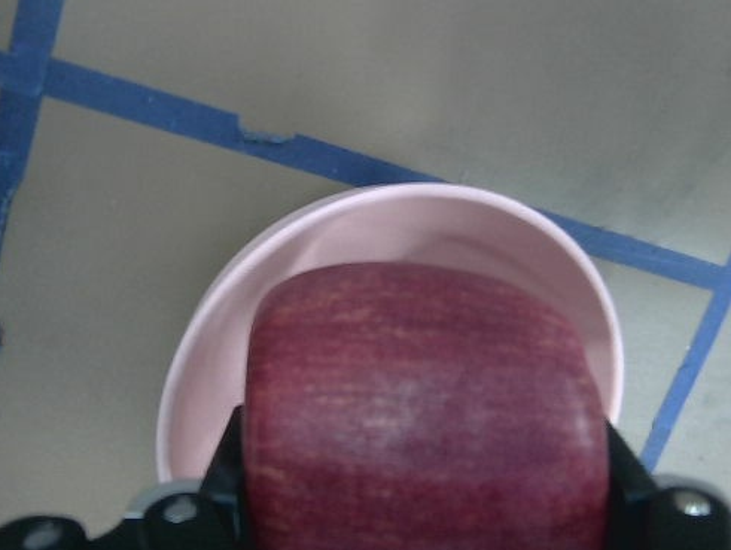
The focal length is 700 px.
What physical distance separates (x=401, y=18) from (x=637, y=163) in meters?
0.095

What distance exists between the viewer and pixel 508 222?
6.91 inches

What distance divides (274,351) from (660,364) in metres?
0.189

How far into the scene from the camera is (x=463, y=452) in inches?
4.37

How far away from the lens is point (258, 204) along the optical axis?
7.92 inches

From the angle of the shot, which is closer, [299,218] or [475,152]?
[299,218]

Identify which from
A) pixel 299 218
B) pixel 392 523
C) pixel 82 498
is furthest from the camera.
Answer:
pixel 82 498

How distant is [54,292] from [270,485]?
112 millimetres

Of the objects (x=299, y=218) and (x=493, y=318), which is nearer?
(x=493, y=318)

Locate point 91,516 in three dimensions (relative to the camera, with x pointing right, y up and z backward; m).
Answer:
(-0.085, -0.075, -0.215)

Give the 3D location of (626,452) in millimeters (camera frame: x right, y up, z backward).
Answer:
(47, -32, -127)

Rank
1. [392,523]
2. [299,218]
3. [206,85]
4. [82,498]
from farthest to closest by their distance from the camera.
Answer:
[82,498]
[206,85]
[299,218]
[392,523]

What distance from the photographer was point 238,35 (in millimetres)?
186

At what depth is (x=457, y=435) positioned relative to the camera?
0.111 metres

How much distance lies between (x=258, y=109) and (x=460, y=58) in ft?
0.203

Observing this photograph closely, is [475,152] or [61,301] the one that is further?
[475,152]

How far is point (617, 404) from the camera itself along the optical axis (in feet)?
0.615

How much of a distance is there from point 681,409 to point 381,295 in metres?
0.194

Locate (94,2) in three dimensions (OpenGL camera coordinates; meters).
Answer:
(-0.068, 0.069, -0.175)

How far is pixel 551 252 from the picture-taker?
6.96 inches

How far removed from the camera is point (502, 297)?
12.7 centimetres

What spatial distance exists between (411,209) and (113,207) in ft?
0.267

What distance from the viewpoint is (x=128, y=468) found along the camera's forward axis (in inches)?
8.43
